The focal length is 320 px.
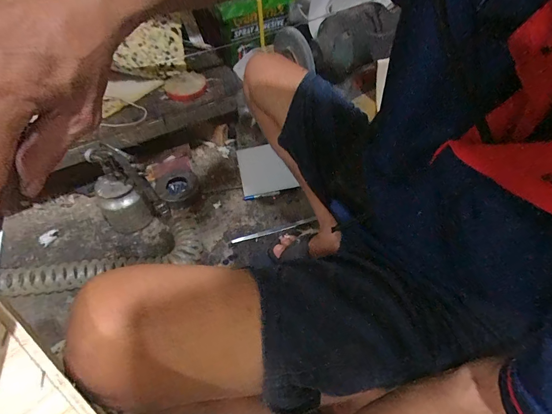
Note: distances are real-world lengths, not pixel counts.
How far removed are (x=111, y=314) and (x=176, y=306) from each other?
0.05 m

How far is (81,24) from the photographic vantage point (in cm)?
18.5

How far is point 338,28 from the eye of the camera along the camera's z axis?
0.84m

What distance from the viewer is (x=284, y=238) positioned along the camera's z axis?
715 mm

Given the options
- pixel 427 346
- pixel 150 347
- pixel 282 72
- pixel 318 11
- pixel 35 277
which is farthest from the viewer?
pixel 318 11

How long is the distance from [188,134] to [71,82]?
27.03 inches

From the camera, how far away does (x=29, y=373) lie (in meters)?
0.19

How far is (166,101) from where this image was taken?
768 millimetres

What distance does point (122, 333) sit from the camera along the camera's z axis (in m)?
0.23

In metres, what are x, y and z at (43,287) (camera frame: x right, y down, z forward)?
(-0.478, 0.166, 0.656)

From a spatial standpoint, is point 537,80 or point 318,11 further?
point 318,11

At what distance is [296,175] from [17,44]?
48.9cm

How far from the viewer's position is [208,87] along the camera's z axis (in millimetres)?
807

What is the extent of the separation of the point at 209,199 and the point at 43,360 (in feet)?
2.07

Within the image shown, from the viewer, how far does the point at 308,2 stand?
3.443 feet

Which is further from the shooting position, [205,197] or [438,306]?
[205,197]

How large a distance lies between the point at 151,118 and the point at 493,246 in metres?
0.70

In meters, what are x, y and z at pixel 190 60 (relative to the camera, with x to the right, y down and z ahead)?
(-0.227, -0.390, 0.848)

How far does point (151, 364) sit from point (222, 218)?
55.4 cm

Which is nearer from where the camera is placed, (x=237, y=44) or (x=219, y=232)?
(x=219, y=232)

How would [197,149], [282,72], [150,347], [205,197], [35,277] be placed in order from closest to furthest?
[150,347] < [282,72] < [35,277] < [205,197] < [197,149]

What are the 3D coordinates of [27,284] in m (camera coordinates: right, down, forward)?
(-0.508, 0.157, 0.650)

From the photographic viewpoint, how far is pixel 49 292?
0.66 m
